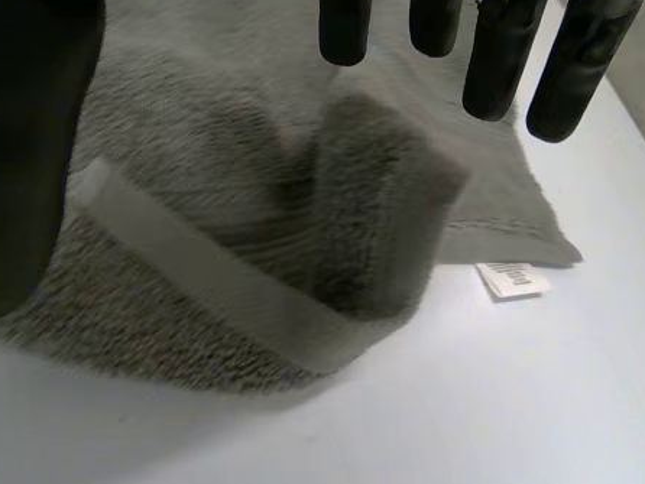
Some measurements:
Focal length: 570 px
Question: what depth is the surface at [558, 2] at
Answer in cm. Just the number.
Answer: 65.1

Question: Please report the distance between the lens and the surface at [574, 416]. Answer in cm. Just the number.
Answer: 28.8

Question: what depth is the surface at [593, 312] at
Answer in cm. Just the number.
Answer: 35.7

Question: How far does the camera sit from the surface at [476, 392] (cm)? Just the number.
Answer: 25.5

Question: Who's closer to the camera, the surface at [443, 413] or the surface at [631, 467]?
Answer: surface at [443, 413]

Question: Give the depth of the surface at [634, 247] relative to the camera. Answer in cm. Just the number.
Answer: 45.2

